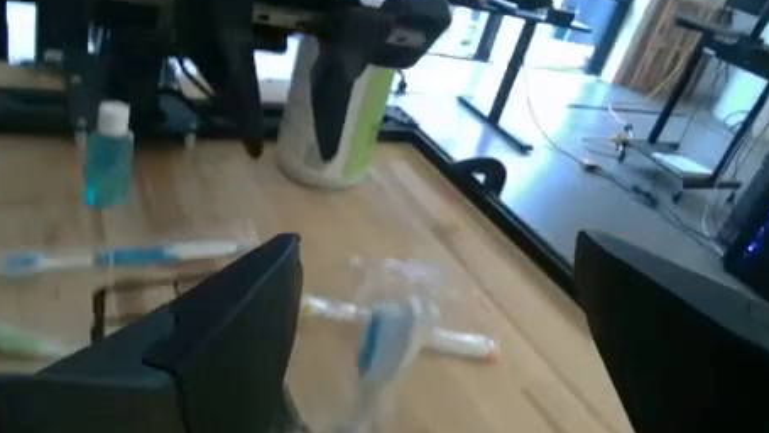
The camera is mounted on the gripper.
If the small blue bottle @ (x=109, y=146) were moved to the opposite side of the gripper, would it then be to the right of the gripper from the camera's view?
yes
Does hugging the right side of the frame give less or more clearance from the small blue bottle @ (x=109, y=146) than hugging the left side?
more
